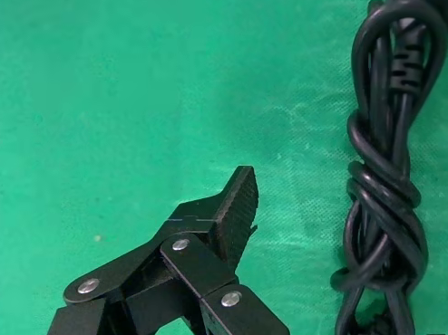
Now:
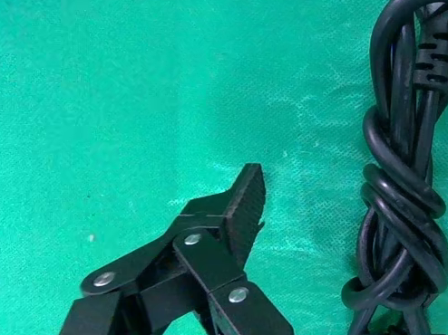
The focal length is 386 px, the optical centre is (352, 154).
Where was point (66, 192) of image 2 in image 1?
[76, 195]
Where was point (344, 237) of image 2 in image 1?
[332, 231]
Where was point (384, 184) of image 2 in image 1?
[366, 176]
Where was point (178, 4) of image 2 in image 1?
[184, 24]
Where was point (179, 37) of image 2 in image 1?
[184, 53]
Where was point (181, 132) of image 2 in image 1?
[184, 138]
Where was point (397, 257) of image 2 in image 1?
[379, 243]
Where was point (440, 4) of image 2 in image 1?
[410, 20]
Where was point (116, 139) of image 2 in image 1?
[125, 145]
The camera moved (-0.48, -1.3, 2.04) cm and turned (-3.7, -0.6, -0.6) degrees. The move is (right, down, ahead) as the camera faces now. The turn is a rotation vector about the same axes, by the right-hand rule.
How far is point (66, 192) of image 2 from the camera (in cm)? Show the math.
Same point in image 1: (76, 195)
Lens distortion: too large to triangulate
Depth by eye ≈ 21.1 cm
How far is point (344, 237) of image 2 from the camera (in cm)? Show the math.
Same point in image 1: (332, 231)
Lens distortion: small
Without the rotation = (332, 231) rotated by (3.7, 0.6, 0.6) degrees = (336, 205)
Shift in y = 205 − 237 = -32 px
Pixels from centre = 205 − 154 = 51 px
Depth = (focal length × move down − pixels from centre × move ahead) / shift = (386 × (-1.3) − 51 × 2.04) / (-32) = (-501.8 − 104.04) / (-32) = -605.84 / (-32) = 18.9 cm
